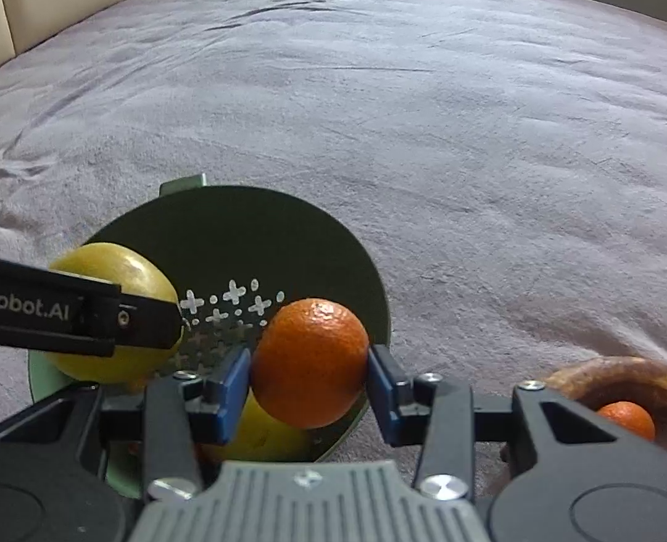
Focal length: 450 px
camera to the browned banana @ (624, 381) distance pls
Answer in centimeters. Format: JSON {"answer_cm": 23.7}
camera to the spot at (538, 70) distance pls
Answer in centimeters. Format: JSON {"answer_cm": 65.4}
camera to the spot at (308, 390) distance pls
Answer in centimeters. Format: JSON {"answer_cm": 13.5}
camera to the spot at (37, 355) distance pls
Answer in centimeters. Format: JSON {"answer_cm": 21.8}
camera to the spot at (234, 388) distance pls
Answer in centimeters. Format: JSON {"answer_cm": 11.3}
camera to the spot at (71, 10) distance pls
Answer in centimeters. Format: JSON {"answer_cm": 104.2}
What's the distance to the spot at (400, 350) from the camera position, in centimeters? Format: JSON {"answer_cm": 30.5}
